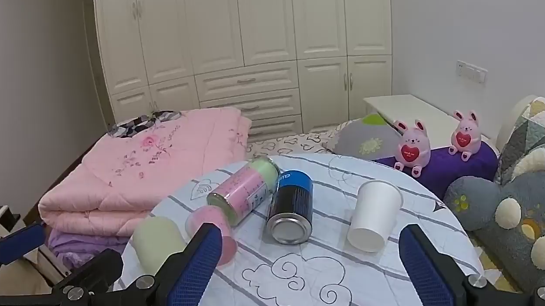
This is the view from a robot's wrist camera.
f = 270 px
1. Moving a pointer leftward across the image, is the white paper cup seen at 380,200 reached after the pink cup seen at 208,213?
no
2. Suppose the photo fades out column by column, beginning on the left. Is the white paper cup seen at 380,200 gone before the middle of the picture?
no
